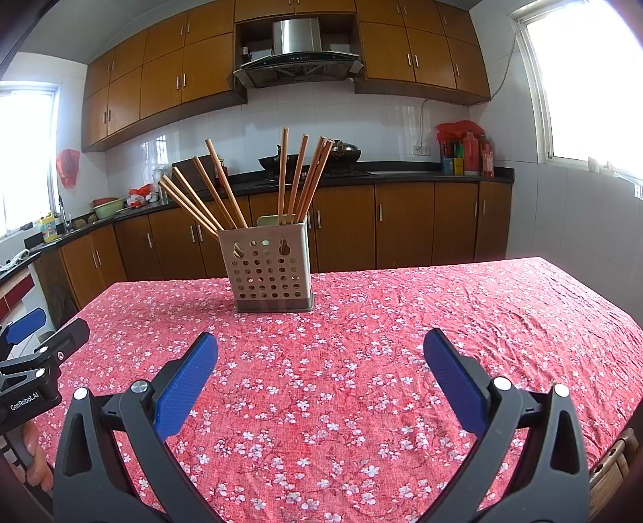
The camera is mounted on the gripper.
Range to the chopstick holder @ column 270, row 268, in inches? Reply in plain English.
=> The chopstick holder @ column 270, row 268 appears at a camera distance of 14.2 in.
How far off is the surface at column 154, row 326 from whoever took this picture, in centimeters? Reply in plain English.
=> The estimated depth of the surface at column 154, row 326 from the camera is 35.0 cm.
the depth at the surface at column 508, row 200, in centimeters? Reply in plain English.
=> From where the picture was taken, the surface at column 508, row 200 is about 146.8 cm away.
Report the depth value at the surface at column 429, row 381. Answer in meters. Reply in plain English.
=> The surface at column 429, row 381 is at a depth of 0.229 m.
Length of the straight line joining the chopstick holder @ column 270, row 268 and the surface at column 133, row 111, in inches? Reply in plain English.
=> Straight-line distance, the chopstick holder @ column 270, row 268 to the surface at column 133, row 111: 80.2 in.
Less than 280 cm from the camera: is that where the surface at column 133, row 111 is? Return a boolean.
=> True
